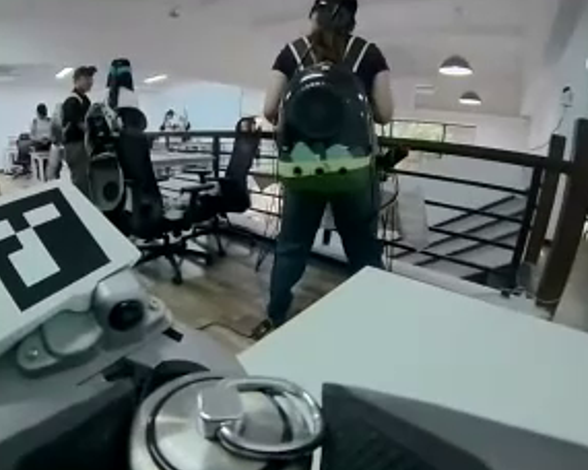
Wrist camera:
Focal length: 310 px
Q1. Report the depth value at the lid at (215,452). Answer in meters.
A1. Roughly 0.069 m.

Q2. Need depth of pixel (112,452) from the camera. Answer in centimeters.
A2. 6.5 cm from the camera.

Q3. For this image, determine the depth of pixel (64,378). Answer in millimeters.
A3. It's about 105 mm away.

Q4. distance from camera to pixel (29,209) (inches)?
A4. Maybe 4.3 in.

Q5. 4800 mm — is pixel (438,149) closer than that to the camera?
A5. Yes.

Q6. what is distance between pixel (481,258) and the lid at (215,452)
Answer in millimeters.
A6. Roughly 2920 mm.

